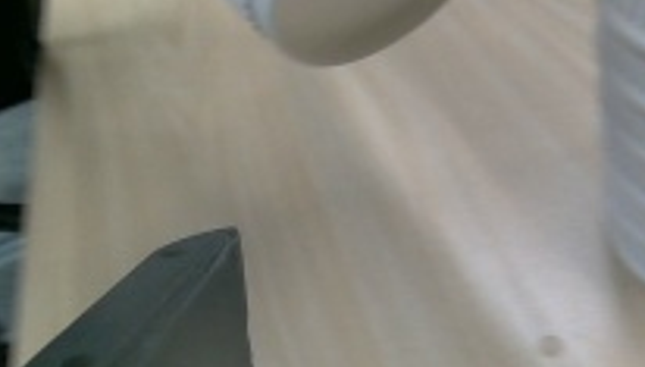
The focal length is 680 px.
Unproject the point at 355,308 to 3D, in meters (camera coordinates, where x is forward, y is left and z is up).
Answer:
(0.200, -0.010, -0.037)

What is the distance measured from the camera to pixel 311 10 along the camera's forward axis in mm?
134

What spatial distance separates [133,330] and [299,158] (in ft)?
0.614

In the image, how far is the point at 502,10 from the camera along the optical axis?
11.25 inches

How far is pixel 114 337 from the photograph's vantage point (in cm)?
7.3

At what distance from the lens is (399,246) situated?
212 millimetres

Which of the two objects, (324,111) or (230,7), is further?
(230,7)

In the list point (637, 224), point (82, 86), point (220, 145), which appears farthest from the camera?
point (82, 86)

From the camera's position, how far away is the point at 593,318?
17.0 cm

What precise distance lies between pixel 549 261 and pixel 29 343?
0.546 ft

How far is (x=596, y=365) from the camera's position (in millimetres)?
161

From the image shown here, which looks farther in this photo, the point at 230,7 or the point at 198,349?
the point at 230,7

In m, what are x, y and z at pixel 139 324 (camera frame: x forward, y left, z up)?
(0.076, 0.019, -0.015)

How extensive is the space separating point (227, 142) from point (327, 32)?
14.7 centimetres

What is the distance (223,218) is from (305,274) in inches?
1.81

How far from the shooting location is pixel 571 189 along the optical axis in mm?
204

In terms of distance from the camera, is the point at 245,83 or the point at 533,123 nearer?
the point at 533,123

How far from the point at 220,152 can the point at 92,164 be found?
2.26 inches

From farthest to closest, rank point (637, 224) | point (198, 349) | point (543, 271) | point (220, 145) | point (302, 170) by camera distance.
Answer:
point (220, 145), point (302, 170), point (543, 271), point (637, 224), point (198, 349)

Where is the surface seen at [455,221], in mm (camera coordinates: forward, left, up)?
(211, -42, -12)

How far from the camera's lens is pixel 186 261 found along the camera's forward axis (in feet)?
0.301

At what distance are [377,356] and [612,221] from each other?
75 mm

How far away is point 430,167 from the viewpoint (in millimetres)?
232
